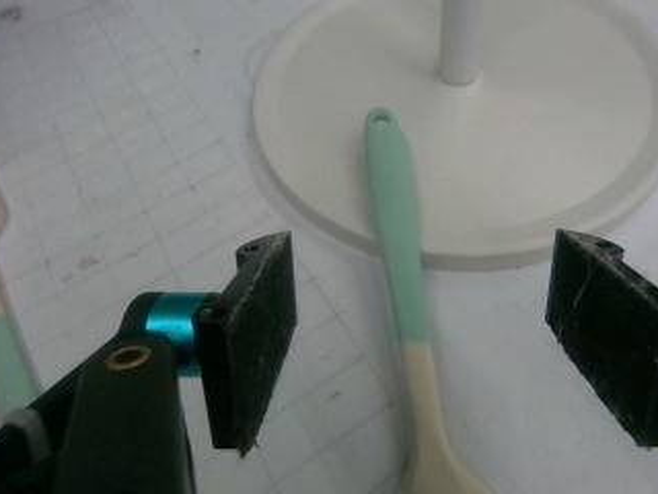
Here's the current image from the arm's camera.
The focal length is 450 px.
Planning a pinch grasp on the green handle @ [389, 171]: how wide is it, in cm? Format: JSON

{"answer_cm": 1.6}

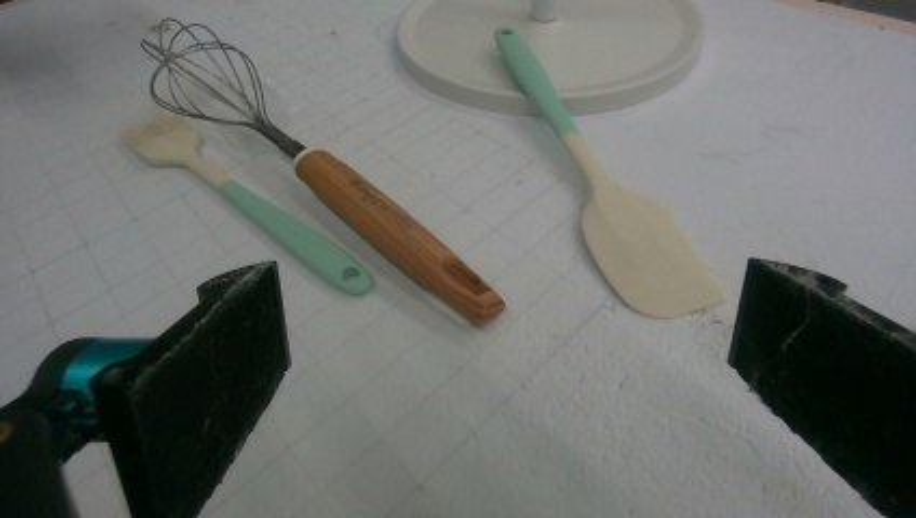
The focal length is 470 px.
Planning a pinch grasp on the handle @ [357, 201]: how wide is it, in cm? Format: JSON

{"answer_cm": 1.9}

